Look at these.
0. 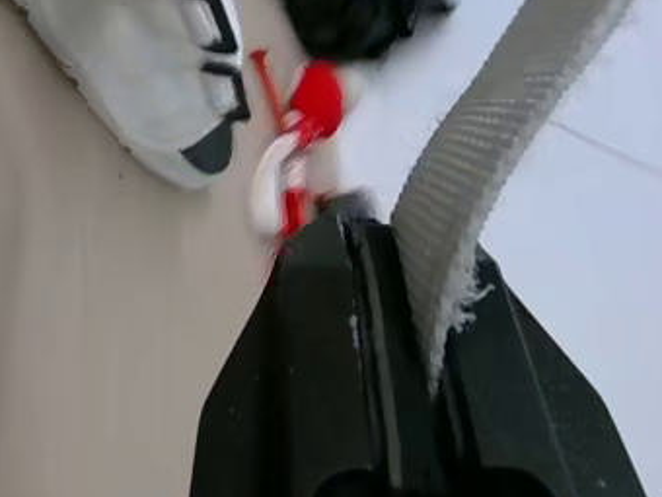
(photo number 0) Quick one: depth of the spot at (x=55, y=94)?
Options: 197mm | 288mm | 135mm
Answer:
288mm
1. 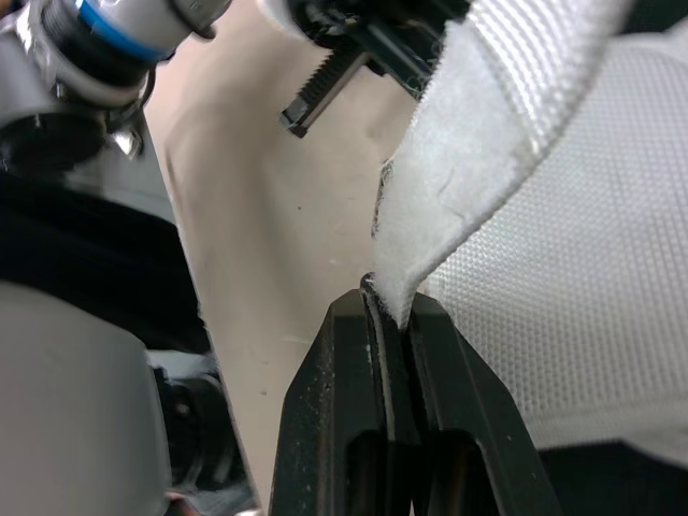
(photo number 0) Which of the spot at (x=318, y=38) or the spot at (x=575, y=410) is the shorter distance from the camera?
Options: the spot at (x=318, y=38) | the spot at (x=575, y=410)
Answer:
the spot at (x=575, y=410)
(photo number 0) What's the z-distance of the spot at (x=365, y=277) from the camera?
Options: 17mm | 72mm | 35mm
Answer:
72mm
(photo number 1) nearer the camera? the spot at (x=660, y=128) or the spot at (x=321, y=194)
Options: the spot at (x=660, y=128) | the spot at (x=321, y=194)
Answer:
the spot at (x=660, y=128)
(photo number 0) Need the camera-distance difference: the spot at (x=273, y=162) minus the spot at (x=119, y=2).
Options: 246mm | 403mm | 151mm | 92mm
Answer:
246mm
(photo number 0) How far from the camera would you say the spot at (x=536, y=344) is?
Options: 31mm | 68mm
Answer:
68mm
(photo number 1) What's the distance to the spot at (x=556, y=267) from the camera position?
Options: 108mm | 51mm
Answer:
108mm
